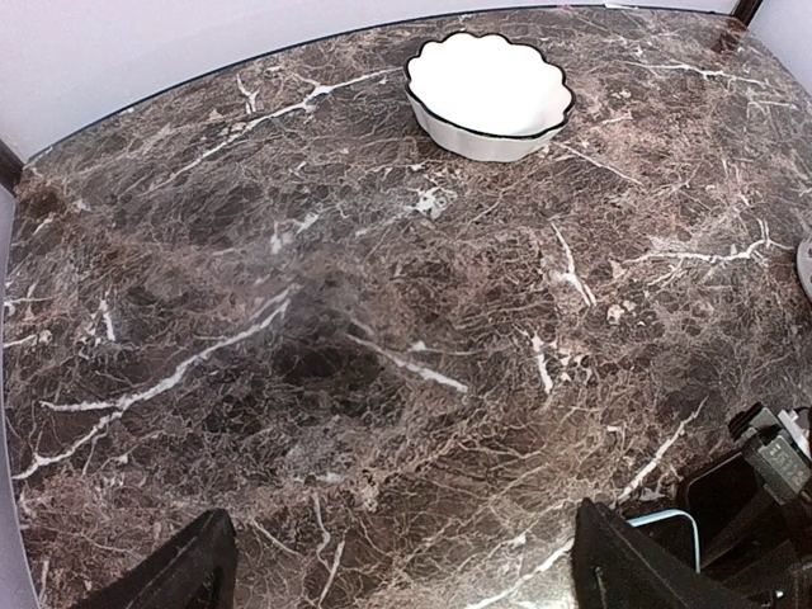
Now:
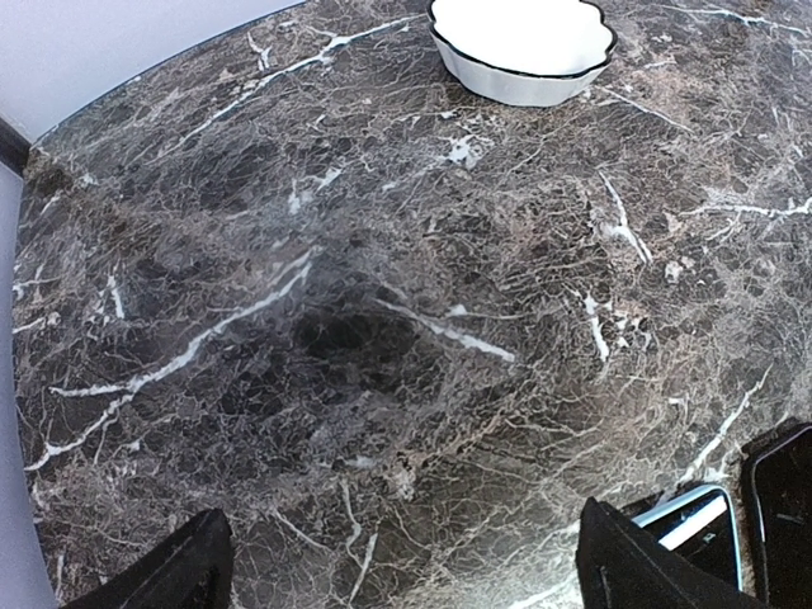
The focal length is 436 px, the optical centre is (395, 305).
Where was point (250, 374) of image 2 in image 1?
[232, 397]
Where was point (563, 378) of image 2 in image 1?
[511, 408]
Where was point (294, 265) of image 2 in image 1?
[275, 301]
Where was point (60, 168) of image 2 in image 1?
[53, 191]
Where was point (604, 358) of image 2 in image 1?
[548, 390]
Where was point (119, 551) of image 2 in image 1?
[105, 556]
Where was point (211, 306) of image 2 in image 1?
[197, 334]
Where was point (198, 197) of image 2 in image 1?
[187, 232]
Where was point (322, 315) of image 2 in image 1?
[299, 346]
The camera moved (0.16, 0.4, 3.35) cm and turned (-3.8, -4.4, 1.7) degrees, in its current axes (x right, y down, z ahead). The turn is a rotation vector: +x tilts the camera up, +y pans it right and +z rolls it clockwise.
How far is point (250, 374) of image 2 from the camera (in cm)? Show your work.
Same point in image 1: (232, 397)
Lens distortion: too large to triangulate
Depth by eye ≈ 24.5 cm
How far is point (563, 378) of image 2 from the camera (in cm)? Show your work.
Same point in image 1: (511, 408)
Lens distortion: too large to triangulate
Depth by eye ≈ 22.7 cm
